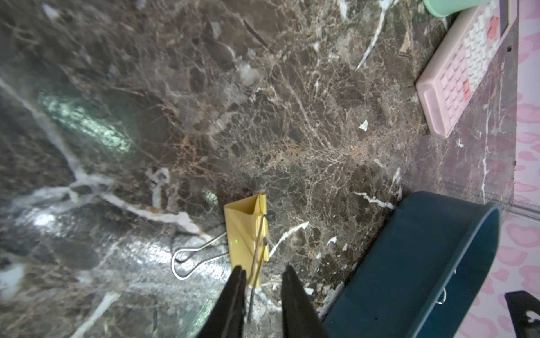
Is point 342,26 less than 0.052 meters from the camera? no
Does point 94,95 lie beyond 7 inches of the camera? no
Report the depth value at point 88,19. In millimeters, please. approx. 72 millimeters
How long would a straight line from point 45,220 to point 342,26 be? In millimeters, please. approx. 187 millimeters
